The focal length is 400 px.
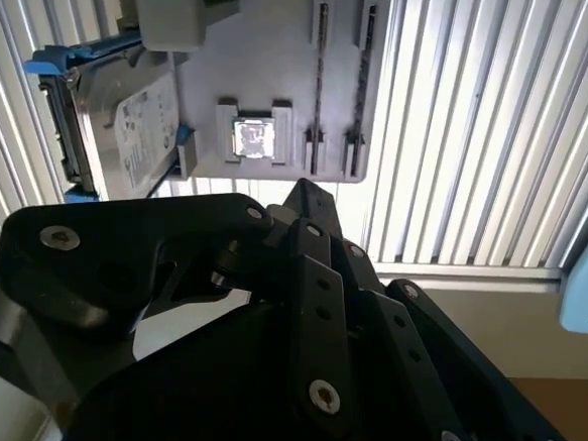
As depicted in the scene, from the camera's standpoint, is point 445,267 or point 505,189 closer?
point 505,189

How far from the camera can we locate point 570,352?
50.8cm

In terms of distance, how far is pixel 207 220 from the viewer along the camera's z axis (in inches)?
3.93

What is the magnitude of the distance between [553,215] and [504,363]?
0.228 meters

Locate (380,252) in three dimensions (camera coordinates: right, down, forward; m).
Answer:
(0.094, 0.035, 0.432)

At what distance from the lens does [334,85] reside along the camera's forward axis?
0.330 m

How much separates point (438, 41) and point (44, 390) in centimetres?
34.6

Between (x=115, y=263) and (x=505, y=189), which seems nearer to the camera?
(x=115, y=263)

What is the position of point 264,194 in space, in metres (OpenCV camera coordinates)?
(-0.029, -0.026, 0.397)

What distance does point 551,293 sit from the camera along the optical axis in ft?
1.491

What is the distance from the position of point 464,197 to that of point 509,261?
0.339ft

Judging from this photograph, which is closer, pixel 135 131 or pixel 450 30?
pixel 135 131

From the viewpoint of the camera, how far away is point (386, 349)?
82 mm

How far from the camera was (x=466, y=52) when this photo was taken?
0.324 meters

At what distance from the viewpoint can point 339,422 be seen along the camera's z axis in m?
0.061

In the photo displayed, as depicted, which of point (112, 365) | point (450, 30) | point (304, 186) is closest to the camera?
point (112, 365)

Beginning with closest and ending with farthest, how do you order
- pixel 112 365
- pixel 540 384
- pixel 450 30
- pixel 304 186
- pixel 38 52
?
1. pixel 112 365
2. pixel 304 186
3. pixel 38 52
4. pixel 450 30
5. pixel 540 384

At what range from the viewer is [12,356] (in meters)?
0.073

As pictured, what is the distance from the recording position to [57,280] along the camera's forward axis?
0.066m

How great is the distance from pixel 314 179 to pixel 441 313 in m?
0.273

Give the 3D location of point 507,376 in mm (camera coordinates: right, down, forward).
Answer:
(288, 211, 536)

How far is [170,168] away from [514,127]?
1.000ft

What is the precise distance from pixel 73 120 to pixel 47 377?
17.3 cm
